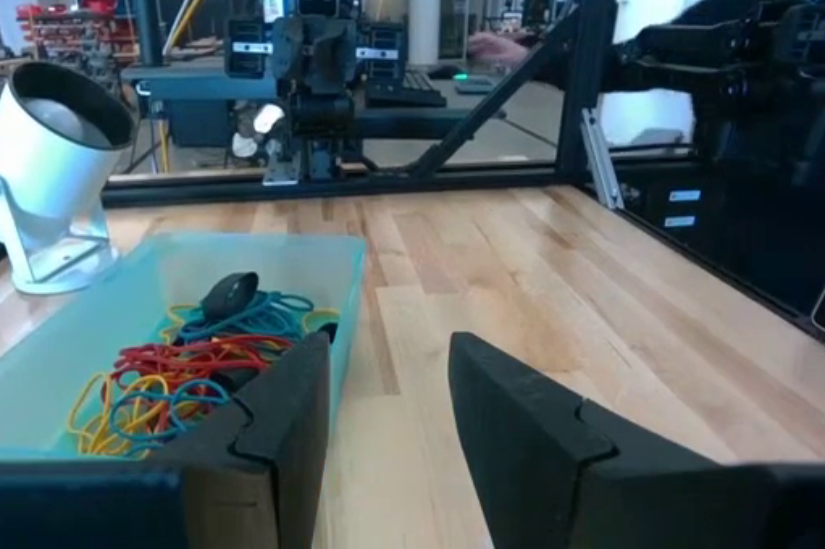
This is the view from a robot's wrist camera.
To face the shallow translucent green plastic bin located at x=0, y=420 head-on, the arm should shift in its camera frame down.
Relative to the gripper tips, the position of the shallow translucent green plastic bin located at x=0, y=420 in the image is lower.
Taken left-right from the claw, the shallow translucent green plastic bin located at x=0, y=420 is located 0.19m left.
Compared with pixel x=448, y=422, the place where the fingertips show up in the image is higher.
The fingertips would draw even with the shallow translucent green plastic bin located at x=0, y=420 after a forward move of 0.13m.
